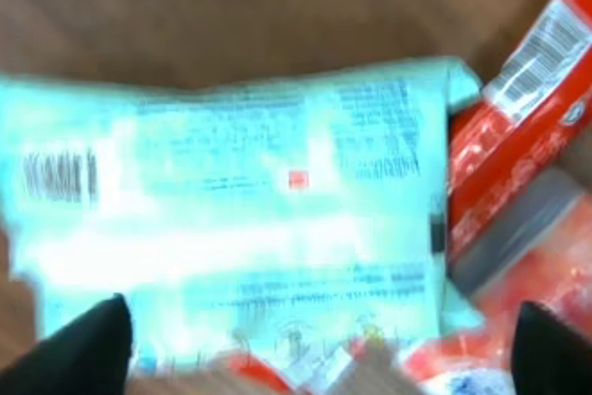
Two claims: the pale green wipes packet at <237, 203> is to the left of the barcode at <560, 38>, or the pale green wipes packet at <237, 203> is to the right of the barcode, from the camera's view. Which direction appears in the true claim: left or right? left
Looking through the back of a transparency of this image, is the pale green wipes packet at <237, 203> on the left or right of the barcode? right
